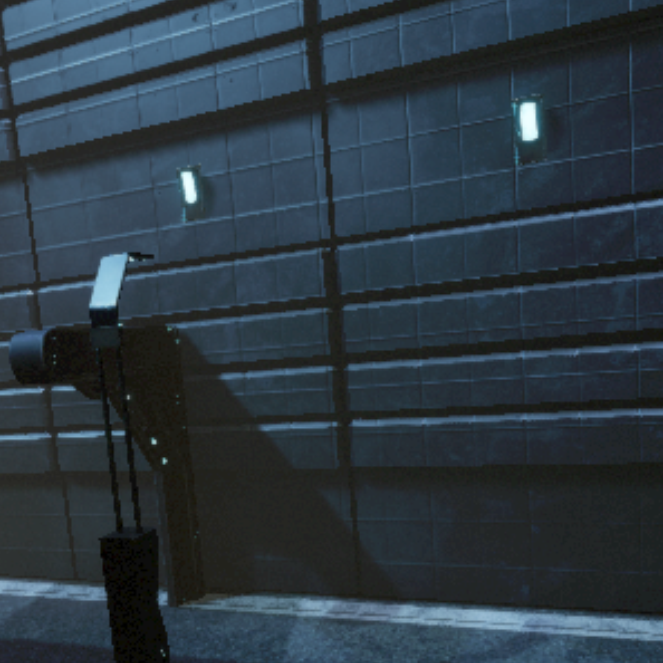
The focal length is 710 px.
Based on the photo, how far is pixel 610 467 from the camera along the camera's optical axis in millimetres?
10596

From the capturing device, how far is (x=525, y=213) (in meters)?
11.3

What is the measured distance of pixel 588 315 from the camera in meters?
10.6

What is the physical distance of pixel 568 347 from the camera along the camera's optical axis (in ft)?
35.7

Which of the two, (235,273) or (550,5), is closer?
(550,5)

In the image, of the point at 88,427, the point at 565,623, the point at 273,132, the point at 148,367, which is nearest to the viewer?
the point at 565,623

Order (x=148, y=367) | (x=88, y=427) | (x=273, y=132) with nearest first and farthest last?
1. (x=148, y=367)
2. (x=273, y=132)
3. (x=88, y=427)

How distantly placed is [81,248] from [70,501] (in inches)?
195

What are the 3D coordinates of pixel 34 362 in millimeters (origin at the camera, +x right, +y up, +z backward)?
(-3928, -432, -9138)

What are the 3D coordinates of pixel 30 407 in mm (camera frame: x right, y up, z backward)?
(-5987, -1526, -13597)

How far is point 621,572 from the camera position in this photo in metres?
10.7

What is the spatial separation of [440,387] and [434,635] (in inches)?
147

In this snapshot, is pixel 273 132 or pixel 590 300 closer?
pixel 590 300

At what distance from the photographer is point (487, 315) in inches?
434

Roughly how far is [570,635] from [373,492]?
11.8 ft

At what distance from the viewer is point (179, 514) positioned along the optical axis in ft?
40.3

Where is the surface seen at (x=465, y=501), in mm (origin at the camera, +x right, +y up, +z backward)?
(2107, -2746, -11335)

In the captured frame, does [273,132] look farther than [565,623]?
Yes

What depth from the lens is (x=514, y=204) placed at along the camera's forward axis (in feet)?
36.5

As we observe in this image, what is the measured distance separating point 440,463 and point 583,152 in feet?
15.9

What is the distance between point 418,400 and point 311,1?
252 inches

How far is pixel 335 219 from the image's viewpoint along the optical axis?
1192 cm

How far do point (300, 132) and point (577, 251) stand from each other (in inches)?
184
